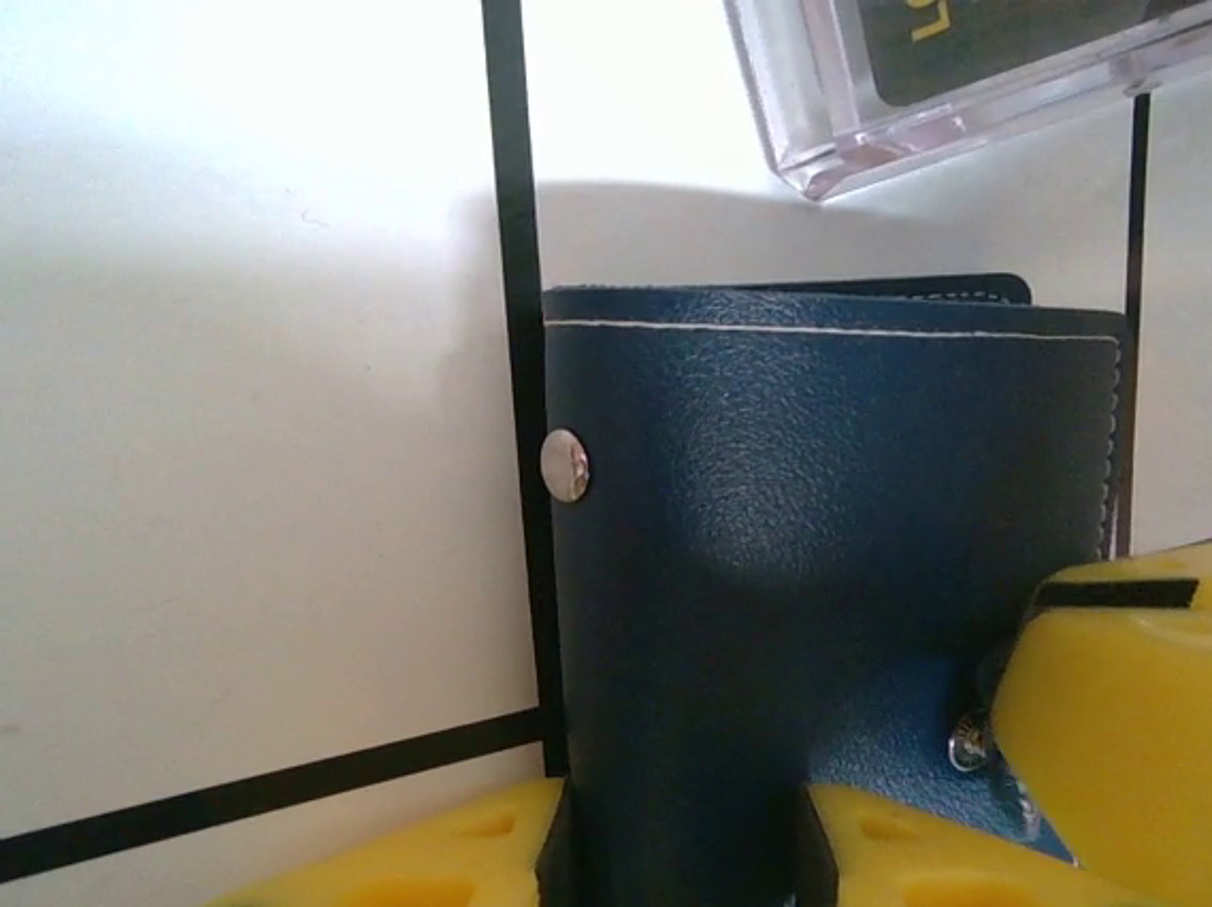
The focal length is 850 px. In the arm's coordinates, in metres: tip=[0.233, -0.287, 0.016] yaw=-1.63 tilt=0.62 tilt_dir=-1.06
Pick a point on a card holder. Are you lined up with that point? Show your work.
Card holder: at (831, 490)
Where the gripper would land if lowered straight down: (690, 822)
Error right in the picture: about 0.008 m
Error up in the picture: about 0.039 m
Picture right, in the arm's axes = (cos(yaw), sin(yaw)) = (cos(-1.63), sin(-1.63)) = (-0.059, -0.998)
Picture up, in the arm's axes = (-sin(yaw), cos(yaw)) = (0.998, -0.059)
Move = error right * picture right + error up * picture up = 0.008 * (-0.059, -0.998) + 0.039 * (0.998, -0.059) = (0.038, -0.010) m
New position = tip + move = (0.233, -0.287) + (0.038, -0.010) = (0.271, -0.297) m
Distance to move = sqrt(0.038^2 + (-0.010)^2) = 0.039 m
Lined up (within 0.02 m)? 0.039 >= 0.02, so no
